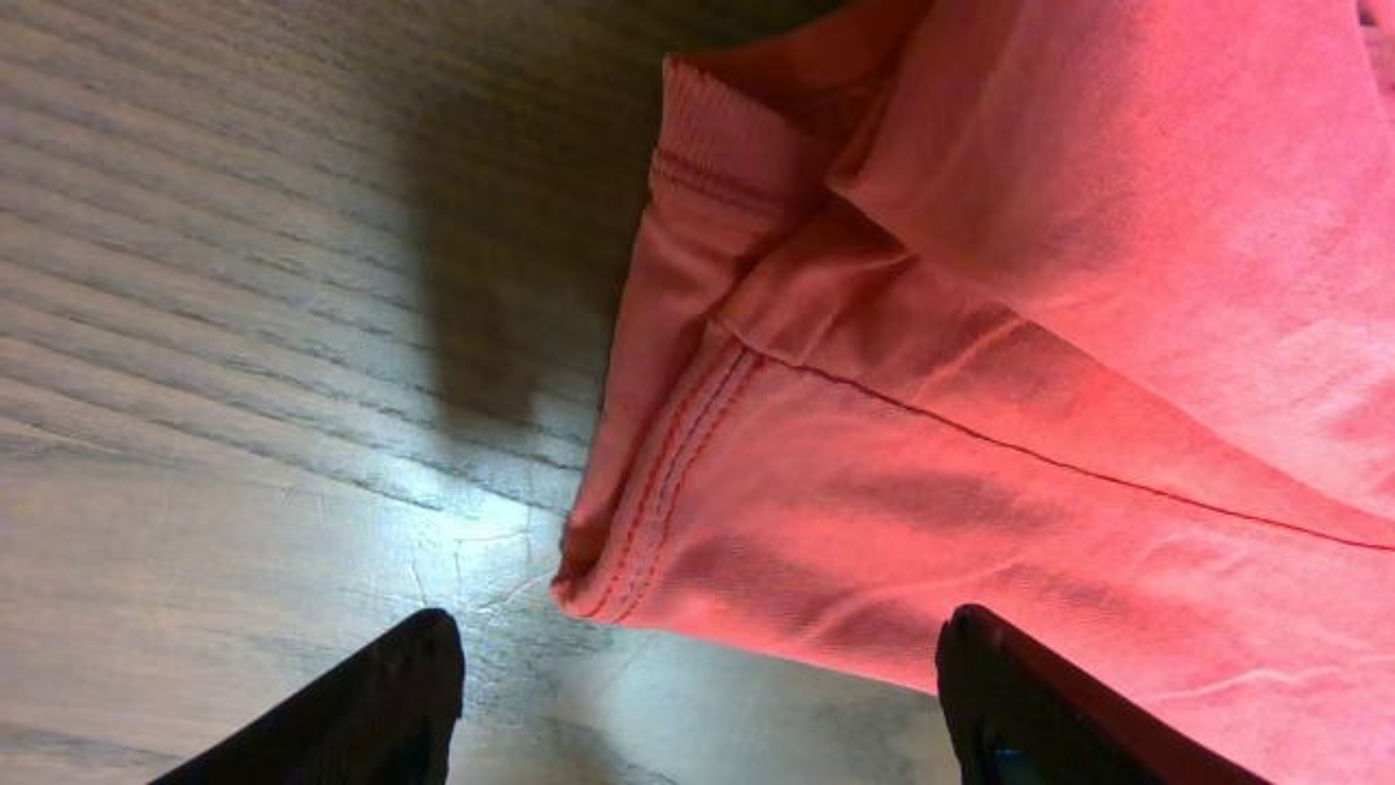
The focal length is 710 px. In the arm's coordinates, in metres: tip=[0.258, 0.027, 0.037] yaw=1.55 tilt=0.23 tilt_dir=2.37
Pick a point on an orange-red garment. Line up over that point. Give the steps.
Orange-red garment: at (999, 384)
Where the gripper would land: (662, 511)
Offset right in the image ≈ 0.066 m
Offset up in the image ≈ 0.023 m
Image right, in the arm's axes = (cos(yaw), sin(yaw)) = (cos(1.55), sin(1.55)) = (0.021, 1.000)
Image up, in the arm's axes = (-sin(yaw), cos(yaw)) = (-1.000, 0.021)
Move = offset right × image right + offset up × image up = 0.066 × (0.021, 1.000) + 0.023 × (-1.000, 0.021) = (-0.022, 0.066) m
Goal = tip + move = (0.258, 0.027) + (-0.022, 0.066) = (0.236, 0.093) m
Distance to move = √((-0.022)² + 0.066²) = 0.070 m
Already lined up (within 0.02 m)? 0.070 ≥ 0.02, so no
